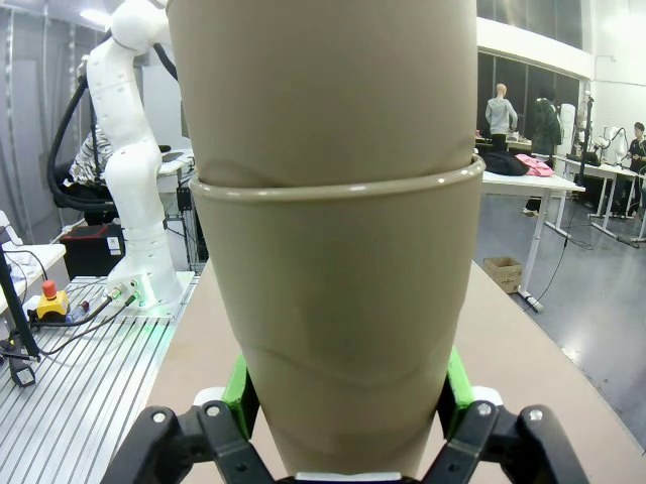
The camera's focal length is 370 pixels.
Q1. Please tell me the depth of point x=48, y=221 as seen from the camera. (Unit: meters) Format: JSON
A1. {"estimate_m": 3.372}

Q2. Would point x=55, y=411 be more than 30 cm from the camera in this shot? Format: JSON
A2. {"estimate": true}

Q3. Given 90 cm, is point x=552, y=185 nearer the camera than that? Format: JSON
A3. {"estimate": false}

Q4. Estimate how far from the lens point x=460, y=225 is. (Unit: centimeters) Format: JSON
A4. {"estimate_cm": 7.3}

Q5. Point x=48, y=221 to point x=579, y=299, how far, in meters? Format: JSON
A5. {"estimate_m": 5.300}

